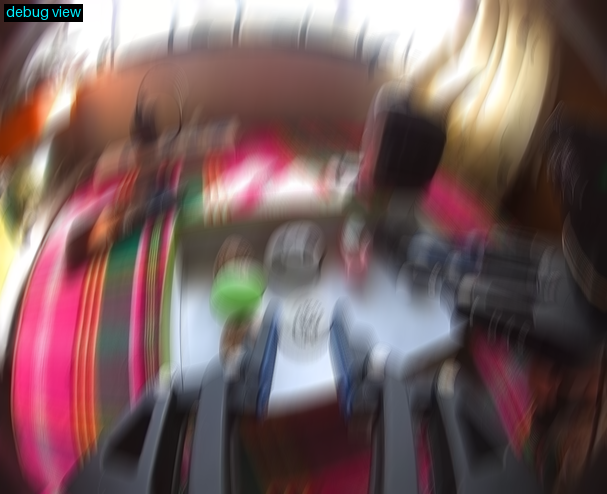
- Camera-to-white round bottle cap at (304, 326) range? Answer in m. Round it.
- The depth of the white round bottle cap at (304, 326) is 0.11 meters.
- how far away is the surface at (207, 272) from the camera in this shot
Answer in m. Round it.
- The camera sees the surface at (207, 272) at a depth of 0.18 meters.
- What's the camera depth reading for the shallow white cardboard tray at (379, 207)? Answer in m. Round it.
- The distance from the camera to the shallow white cardboard tray at (379, 207) is 0.22 meters.
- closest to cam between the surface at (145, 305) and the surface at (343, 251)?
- Weighing the surface at (145, 305) against the surface at (343, 251) for camera distance, the nearer is the surface at (145, 305).
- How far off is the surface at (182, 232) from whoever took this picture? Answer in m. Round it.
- Judging by eye, the surface at (182, 232) is 0.18 meters from the camera.
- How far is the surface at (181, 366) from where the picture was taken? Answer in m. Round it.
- From the lens, the surface at (181, 366) is about 0.12 meters away.
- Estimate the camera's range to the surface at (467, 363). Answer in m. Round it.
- The z-distance from the camera to the surface at (467, 363) is 0.15 meters.
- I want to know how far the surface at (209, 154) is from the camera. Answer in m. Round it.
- The estimated depth of the surface at (209, 154) from the camera is 0.32 meters.
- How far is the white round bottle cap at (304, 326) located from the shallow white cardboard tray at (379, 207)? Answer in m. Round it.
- The actual distance between the white round bottle cap at (304, 326) and the shallow white cardboard tray at (379, 207) is close to 0.16 meters.
